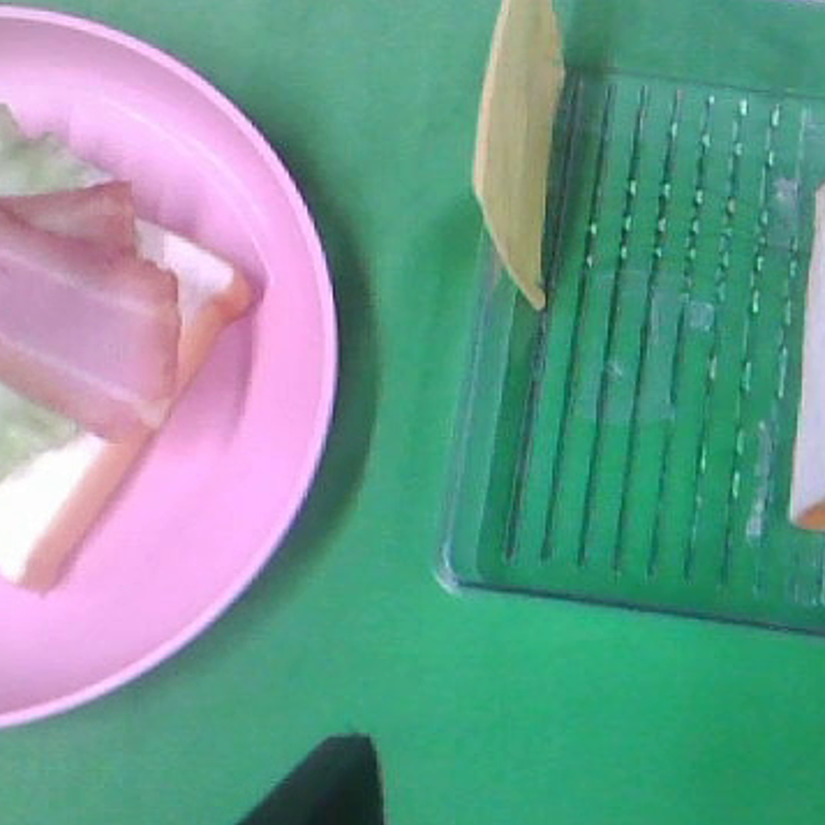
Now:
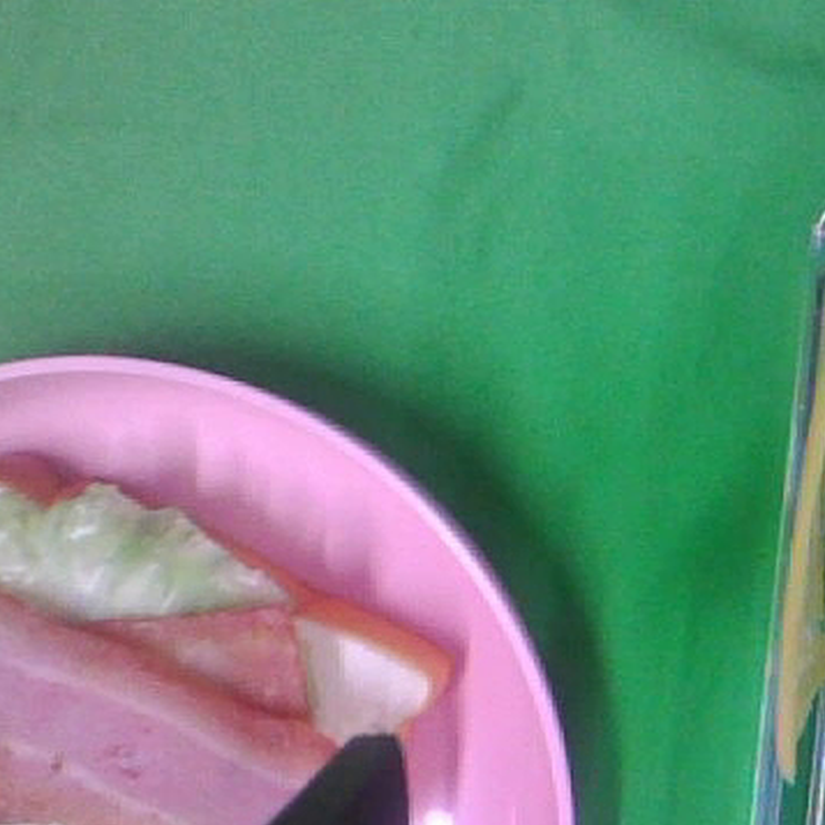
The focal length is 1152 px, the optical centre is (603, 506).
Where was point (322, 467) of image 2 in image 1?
[169, 127]
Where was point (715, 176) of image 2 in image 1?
out of view
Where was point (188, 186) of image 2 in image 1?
out of view
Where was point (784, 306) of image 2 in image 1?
hidden
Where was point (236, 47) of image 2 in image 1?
out of view
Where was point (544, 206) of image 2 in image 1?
out of view
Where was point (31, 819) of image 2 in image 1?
out of view
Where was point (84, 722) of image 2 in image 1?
out of view
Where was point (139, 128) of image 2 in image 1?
out of view
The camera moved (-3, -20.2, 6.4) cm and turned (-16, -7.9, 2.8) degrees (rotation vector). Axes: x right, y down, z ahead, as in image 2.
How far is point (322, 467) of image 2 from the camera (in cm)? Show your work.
Same point in image 1: (169, 127)
Lens distortion: small
Corrected for the turn = (169, 127) rotated by (16, 7.9, -2.8) degrees = (269, -227)
Shift in y = -227 - 467 = -694 px
Pixels from centre = -227 - 506 = -733 px
Depth = (focal length * move down - pixels from centre * move ahead) / shift = (1152 * (-20.2) - (-733) * 6.4) / (-694) = (-23270.4 - (-4691.2)) / (-694) = -18579.2 / (-694) = 26.8 cm
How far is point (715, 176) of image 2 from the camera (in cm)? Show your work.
Same point in image 1: out of view, so can't triangulate
Estimated depth ~ 27.1 cm
